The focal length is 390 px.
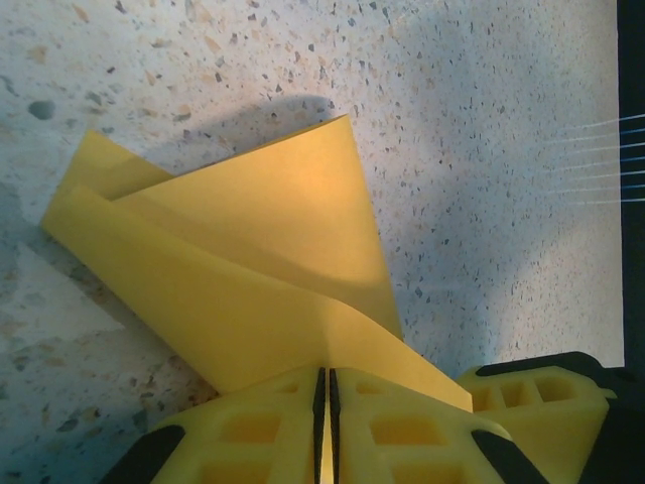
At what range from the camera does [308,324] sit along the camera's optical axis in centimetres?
9.6

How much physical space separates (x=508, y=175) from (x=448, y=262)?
81 millimetres

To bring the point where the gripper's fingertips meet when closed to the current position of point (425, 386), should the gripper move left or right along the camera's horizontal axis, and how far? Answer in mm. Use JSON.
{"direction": "right", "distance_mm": 33}

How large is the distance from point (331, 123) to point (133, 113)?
0.051 metres

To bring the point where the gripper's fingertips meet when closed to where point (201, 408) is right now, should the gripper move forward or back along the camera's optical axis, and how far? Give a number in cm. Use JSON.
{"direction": "back", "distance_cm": 2.4}

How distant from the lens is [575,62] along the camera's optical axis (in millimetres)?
322

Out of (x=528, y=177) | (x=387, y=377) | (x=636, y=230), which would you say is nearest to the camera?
(x=387, y=377)

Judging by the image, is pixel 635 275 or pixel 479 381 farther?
pixel 635 275

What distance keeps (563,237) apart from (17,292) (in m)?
0.328

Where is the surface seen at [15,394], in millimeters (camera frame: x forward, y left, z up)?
(60, 48, -24)

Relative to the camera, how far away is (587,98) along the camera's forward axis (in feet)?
1.150

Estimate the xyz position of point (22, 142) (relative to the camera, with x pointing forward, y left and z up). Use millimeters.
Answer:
(61, 47, 16)

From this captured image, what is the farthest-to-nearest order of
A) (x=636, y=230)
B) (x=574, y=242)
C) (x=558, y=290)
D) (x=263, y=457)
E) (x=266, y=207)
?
(x=636, y=230) → (x=574, y=242) → (x=558, y=290) → (x=266, y=207) → (x=263, y=457)

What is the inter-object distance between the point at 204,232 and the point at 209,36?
1.66 inches

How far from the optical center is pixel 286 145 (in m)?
0.095

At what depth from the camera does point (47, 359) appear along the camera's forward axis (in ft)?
0.208

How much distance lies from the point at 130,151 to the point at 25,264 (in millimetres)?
26

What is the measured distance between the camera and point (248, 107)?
0.300 ft

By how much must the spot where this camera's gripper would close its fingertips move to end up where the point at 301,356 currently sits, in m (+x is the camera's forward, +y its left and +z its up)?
(0.001, 0.006, 0.007)

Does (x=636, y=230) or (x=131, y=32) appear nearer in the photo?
(x=131, y=32)

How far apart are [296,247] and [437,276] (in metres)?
0.077

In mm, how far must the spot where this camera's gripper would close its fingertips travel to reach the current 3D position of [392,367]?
36

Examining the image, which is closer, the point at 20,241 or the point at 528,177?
the point at 20,241

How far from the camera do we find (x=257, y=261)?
3.61 inches

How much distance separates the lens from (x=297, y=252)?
10.0 cm

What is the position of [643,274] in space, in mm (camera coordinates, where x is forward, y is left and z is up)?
(528, -437, -45)

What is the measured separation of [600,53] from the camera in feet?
1.303
